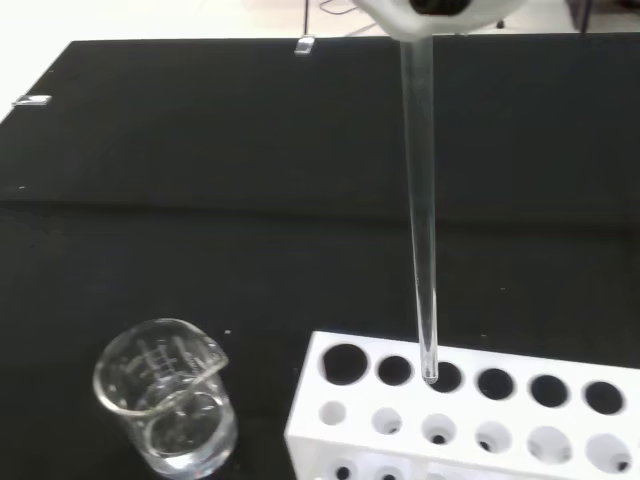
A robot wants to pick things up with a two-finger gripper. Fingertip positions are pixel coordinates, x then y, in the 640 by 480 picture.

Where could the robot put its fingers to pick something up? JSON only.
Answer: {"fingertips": [[100, 425], [230, 349]]}

